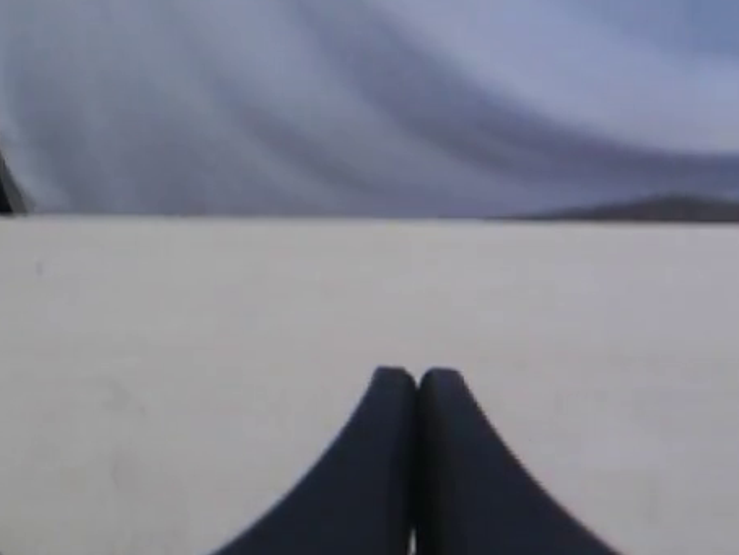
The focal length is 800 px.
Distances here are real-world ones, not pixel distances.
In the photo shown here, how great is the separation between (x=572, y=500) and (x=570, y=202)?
755mm

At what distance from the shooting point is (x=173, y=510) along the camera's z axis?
47.3 centimetres

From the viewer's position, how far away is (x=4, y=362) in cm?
57.4

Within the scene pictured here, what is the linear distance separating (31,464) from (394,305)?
0.257m

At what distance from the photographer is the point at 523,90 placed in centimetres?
102.9

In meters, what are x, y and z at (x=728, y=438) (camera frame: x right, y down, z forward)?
(0.216, 0.097, 0.486)

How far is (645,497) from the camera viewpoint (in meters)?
0.459

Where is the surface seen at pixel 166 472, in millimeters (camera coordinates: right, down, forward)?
(-120, 116, 493)

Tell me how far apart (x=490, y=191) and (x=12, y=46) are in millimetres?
662

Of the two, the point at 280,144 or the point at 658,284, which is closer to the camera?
the point at 658,284

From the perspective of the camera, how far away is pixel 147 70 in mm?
1037

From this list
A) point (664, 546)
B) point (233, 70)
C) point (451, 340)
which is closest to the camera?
point (664, 546)

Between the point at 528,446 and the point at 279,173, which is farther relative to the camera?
the point at 279,173

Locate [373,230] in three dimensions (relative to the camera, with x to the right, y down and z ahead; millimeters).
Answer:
(3, -40, 668)

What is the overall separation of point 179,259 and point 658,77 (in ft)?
2.251

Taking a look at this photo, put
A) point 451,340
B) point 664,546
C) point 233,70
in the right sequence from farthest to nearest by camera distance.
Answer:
point 233,70 > point 451,340 > point 664,546

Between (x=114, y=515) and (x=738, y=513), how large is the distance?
1.141ft

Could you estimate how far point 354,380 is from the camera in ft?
1.775

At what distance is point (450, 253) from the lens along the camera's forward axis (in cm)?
64.0

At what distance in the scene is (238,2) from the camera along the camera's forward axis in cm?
96.3

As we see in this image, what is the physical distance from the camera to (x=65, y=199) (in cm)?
118.3

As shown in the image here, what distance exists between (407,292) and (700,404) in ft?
0.710

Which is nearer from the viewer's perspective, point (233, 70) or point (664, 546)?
point (664, 546)
